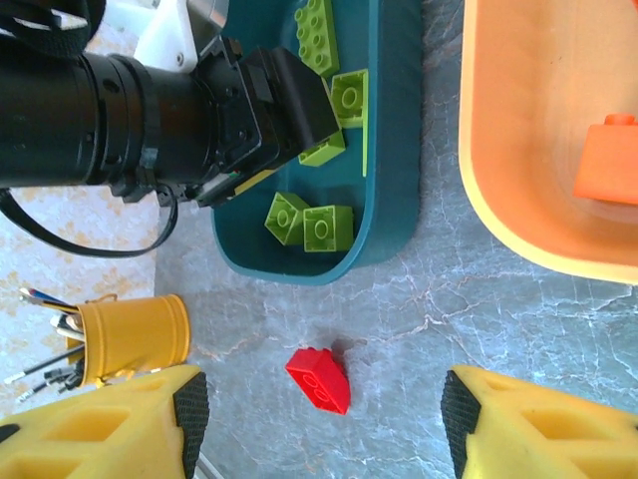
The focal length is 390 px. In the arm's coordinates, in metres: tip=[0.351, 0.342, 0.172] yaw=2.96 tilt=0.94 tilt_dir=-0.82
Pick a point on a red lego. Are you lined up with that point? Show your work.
Red lego: pixel (320, 376)
Going straight down, the gripper lands at: (547, 316)
Error right in the picture ≈ -0.137 m
Error up in the picture ≈ -0.055 m
Picture right, in the arm's axes = (cos(yaw), sin(yaw)) = (cos(2.96), sin(2.96)) = (-0.984, 0.181)
Picture up, in the arm's axes = (-sin(yaw), cos(yaw)) = (-0.181, -0.984)
Move = error right × picture right + error up × picture up = -0.137 × (-0.984, 0.181) + (-0.055) × (-0.181, -0.984) = (0.145, 0.029) m
Target = tip + move = (0.351, 0.342) + (0.145, 0.029) = (0.496, 0.371) m
Distance to move = √(0.145² + 0.029²) = 0.148 m
Lined up (within 0.02 m)? 0.148 ≥ 0.02, so no
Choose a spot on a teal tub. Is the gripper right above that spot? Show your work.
Teal tub: pixel (380, 32)
Going straight down, the gripper lands at: (547, 316)
Error right in the picture ≈ -0.051 m
Error up in the picture ≈ 0.142 m
Picture right, in the arm's axes = (cos(yaw), sin(yaw)) = (cos(2.96), sin(2.96)) = (-0.984, 0.181)
Picture up, in the arm's axes = (-sin(yaw), cos(yaw)) = (-0.181, -0.984)
Move = error right × picture right + error up × picture up = -0.051 × (-0.984, 0.181) + 0.142 × (-0.181, -0.984) = (0.024, -0.149) m
Target = tip + move = (0.351, 0.342) + (0.024, -0.149) = (0.375, 0.193) m
Distance to move = √(0.024² + (-0.149)²) = 0.151 m
Lined up (within 0.02 m)? 0.151 ≥ 0.02, so no
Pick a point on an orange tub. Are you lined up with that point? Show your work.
Orange tub: pixel (550, 65)
Going straight down, the gripper lands at: (547, 316)
Error right in the picture ≈ 0.008 m
Error up in the picture ≈ 0.124 m
Picture right, in the arm's axes = (cos(yaw), sin(yaw)) = (cos(2.96), sin(2.96)) = (-0.984, 0.181)
Picture up, in the arm's axes = (-sin(yaw), cos(yaw)) = (-0.181, -0.984)
Move = error right × picture right + error up × picture up = 0.008 × (-0.984, 0.181) + 0.124 × (-0.181, -0.984) = (-0.030, -0.121) m
Target = tip + move = (0.351, 0.342) + (-0.030, -0.121) = (0.321, 0.221) m
Distance to move = √((-0.030)² + (-0.121)²) = 0.125 m
Lined up (within 0.02 m)? 0.125 ≥ 0.02, so no
